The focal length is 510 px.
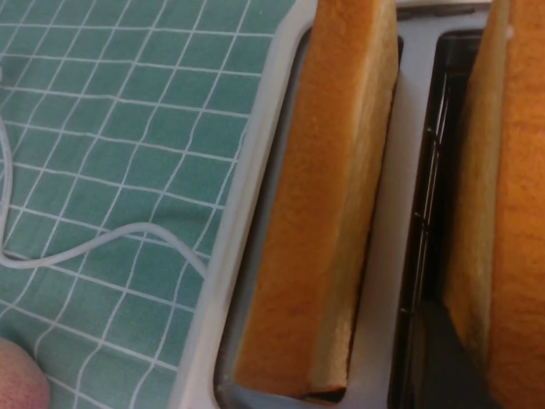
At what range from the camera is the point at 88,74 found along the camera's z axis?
535 millimetres

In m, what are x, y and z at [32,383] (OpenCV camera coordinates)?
(-0.169, 0.126, 0.372)

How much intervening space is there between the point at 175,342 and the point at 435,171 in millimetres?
257

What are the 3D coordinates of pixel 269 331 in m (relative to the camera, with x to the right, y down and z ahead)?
(-0.001, 0.028, 0.113)

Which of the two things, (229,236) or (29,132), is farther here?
(29,132)

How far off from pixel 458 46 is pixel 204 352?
0.133 m

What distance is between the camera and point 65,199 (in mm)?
470

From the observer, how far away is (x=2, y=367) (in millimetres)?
360

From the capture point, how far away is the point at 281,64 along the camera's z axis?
21.3 cm

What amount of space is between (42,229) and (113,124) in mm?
113

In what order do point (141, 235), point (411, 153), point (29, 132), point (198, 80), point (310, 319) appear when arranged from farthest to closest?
point (29, 132) > point (198, 80) > point (141, 235) > point (411, 153) > point (310, 319)

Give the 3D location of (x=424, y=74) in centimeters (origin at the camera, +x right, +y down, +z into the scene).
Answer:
(5.1, -4.4, 17.3)

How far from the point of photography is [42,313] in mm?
425

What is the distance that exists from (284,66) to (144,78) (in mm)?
321

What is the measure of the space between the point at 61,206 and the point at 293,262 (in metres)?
0.401

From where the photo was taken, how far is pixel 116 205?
443mm

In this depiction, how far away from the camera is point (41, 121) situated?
20.91 inches

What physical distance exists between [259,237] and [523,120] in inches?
3.92

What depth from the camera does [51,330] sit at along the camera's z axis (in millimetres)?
414

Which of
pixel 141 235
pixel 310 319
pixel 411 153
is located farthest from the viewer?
pixel 141 235

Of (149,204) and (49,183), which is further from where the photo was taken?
(49,183)

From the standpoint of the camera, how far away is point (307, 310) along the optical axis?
0.111m

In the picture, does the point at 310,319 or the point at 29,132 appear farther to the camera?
the point at 29,132
